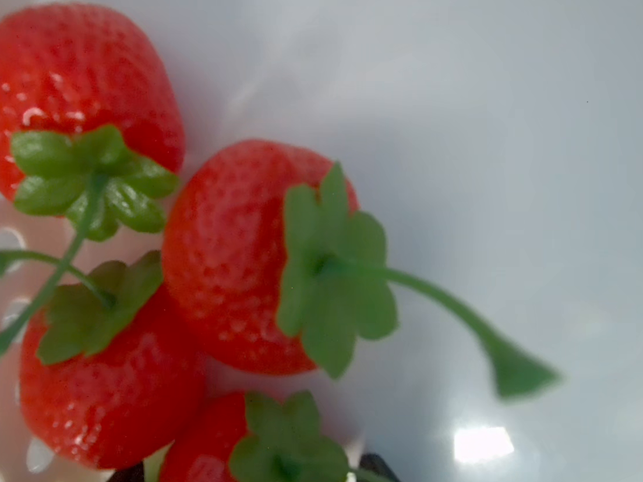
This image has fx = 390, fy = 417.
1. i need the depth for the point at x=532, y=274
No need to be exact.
The depth is 9 cm.
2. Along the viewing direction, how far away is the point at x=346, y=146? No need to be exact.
Roughly 9 cm.
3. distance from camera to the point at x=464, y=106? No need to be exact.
Around 9 cm.
